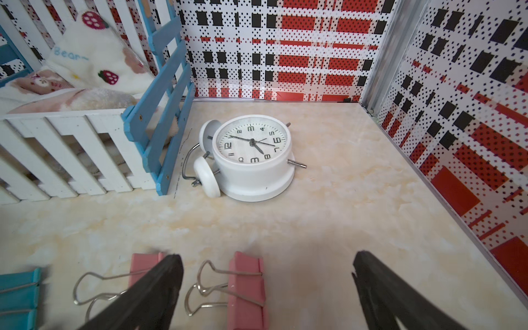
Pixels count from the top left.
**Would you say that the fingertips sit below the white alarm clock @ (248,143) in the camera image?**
Yes

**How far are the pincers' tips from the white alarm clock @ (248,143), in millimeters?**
165 millimeters

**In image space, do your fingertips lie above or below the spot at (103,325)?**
Above

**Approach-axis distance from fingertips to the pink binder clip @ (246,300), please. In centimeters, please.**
2.7 centimeters

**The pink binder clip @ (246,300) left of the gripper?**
Yes

